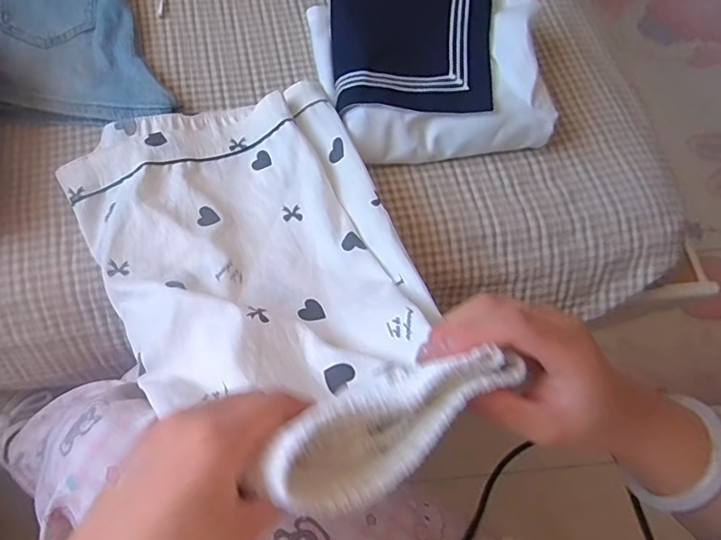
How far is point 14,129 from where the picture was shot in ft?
1.517

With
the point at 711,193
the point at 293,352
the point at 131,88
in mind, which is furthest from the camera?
the point at 711,193

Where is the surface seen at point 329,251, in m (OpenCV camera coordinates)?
(-0.031, -0.017, 0.455)

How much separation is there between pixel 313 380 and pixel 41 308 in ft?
0.928

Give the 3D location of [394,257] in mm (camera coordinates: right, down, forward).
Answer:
(25, -12, 439)

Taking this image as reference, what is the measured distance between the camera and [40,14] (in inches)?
19.55

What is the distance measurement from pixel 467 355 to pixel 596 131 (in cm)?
42.2

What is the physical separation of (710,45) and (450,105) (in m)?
0.951

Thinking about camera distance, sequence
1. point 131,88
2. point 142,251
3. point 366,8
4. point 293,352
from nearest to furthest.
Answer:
point 293,352, point 142,251, point 131,88, point 366,8

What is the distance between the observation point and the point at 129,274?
0.411 m

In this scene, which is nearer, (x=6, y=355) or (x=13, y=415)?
(x=6, y=355)

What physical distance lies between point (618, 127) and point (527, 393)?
0.408m

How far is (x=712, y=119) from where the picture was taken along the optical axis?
3.655 feet

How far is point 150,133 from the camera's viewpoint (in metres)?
0.467

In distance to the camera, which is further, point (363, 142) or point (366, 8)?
point (366, 8)

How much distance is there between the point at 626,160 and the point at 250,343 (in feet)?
1.461

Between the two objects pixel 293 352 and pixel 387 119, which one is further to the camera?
pixel 387 119

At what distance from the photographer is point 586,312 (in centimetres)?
56.7

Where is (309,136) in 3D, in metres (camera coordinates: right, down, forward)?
(-0.055, -0.137, 0.511)

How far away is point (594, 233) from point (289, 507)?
0.449 metres

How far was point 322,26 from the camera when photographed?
0.554 m

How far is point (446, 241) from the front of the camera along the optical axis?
1.737 ft

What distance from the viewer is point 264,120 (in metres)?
0.500
